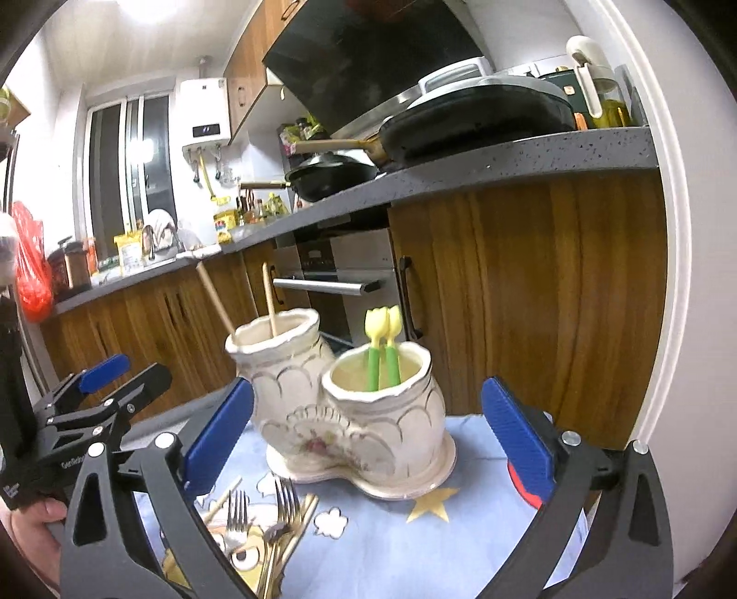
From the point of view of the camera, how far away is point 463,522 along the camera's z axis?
0.157 m

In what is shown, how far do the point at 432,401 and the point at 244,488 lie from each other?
21.1cm

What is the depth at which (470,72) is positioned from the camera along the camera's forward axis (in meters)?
0.307

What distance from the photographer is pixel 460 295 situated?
41.6 cm

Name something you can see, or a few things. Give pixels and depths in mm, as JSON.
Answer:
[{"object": "blue cartoon cloth", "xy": [392, 544], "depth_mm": 153}, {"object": "shorter pot", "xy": [383, 415], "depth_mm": 170}]

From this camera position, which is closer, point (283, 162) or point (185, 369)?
point (185, 369)

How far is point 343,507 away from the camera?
19.7 centimetres

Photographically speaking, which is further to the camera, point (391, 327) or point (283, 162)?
point (283, 162)

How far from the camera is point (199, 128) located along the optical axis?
1348 millimetres

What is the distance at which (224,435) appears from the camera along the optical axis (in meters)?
0.080

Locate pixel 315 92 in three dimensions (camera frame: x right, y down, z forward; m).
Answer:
(-0.228, -0.960, 1.032)

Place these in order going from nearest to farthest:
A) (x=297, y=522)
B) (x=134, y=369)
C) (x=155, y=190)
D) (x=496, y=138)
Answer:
(x=297, y=522) → (x=496, y=138) → (x=134, y=369) → (x=155, y=190)

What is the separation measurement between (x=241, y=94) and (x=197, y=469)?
6.144 feet

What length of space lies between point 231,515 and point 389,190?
472 millimetres

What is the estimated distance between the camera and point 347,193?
0.501m

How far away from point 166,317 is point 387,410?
1.321m

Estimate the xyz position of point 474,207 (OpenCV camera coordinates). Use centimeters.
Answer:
(14.7, -12.8, 34.9)

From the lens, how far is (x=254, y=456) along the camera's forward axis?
0.269 meters
